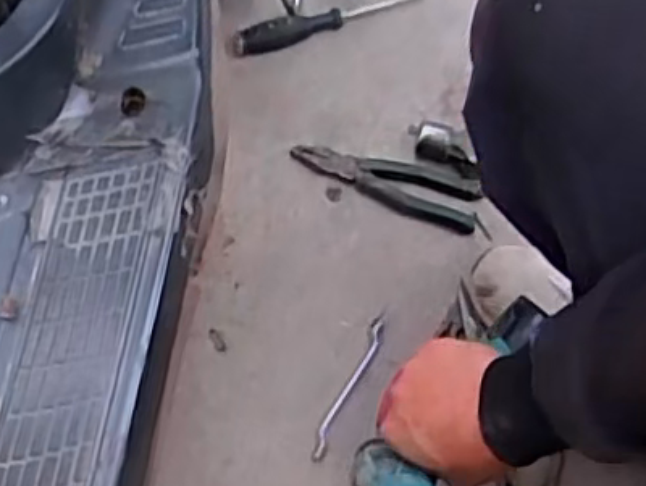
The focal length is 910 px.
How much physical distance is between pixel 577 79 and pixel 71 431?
1.052 ft

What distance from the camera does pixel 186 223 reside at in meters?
0.54

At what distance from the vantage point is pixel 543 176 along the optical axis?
19.61 inches

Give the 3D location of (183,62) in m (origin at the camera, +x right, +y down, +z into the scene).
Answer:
(-0.084, -0.109, 0.547)

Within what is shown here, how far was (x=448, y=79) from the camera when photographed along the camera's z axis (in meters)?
0.93

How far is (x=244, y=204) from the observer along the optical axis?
33.77 inches

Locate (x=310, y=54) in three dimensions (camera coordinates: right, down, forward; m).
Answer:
(-0.012, -0.193, 0.929)

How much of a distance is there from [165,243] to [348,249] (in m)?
0.36

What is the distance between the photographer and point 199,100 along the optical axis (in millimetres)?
539

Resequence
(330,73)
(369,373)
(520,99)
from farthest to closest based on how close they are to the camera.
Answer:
1. (330,73)
2. (369,373)
3. (520,99)

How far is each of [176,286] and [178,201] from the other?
0.05 m

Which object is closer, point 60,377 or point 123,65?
point 60,377

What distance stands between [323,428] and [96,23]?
0.40 m

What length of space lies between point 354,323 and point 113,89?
0.36 meters

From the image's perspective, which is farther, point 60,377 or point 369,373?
point 369,373

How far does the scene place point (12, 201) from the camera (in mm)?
524

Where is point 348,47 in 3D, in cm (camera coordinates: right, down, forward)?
(2.6, -20.1, 93.9)

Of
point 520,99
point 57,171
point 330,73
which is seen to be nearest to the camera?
point 520,99

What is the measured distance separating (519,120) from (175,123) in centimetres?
19.9

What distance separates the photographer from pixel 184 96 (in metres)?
0.54

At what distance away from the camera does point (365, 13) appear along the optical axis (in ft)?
3.12

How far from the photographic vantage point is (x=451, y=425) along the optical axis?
1.822 ft

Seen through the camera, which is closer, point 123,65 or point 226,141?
point 123,65
